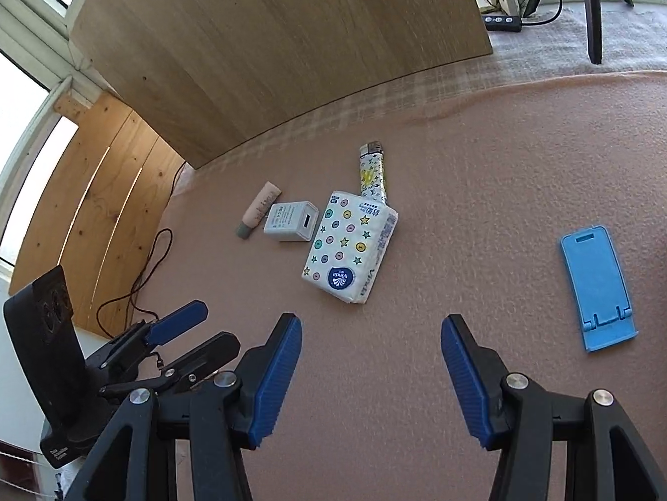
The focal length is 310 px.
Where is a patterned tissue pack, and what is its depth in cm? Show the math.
Pixel: (351, 247)
Edges: (330, 294), (368, 197)
Apparent span = √((368 − 330)² + (294 − 197)²) = 104 px
Real span ≈ 7.6 cm
Depth = focal length × real span ÷ apparent span = 310 × 7.6 ÷ 104 = 22.7 cm
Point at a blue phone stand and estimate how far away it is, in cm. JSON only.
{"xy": [599, 287], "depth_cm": 15.0}
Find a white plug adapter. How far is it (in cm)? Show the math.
Pixel: (292, 220)
Edges: (290, 241), (291, 202)
Apparent span = √((291 − 290)² + (241 − 202)²) = 39 px
Real span ≈ 3.8 cm
Depth = focal length × real span ÷ apparent span = 310 × 3.8 ÷ 39 = 30.2 cm
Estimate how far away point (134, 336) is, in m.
0.182
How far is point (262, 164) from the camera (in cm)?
39.8
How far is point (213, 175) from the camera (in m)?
0.475
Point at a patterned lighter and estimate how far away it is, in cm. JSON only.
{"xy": [371, 171], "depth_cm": 27.2}
